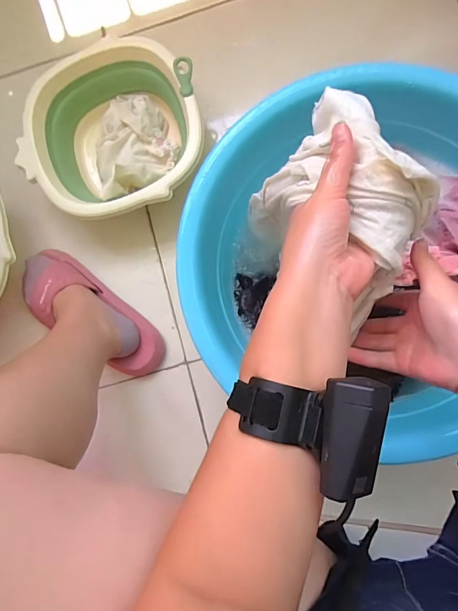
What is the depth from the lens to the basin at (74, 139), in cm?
61.9
